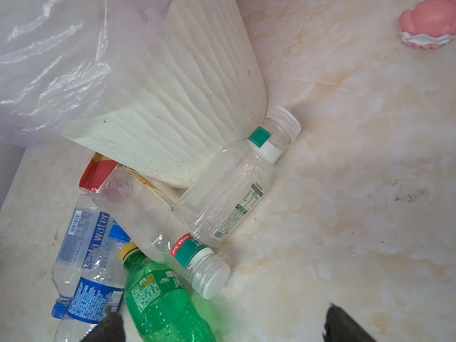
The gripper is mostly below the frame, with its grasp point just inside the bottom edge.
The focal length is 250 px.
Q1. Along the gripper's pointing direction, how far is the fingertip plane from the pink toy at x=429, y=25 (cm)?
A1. 23.0 cm or so.

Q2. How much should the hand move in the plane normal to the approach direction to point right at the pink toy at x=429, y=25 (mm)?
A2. In the gripper frame, pointing the fingers straight at the pink toy at x=429, y=25 calls for a shift of 206 mm right and 111 mm up.

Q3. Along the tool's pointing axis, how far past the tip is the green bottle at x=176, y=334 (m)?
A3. About 0.089 m, forward only.

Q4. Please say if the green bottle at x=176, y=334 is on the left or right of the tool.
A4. Going by the photo, left.

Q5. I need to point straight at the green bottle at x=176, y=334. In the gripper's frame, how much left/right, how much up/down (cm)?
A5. Move the gripper 4.8 cm left and 13.9 cm down.

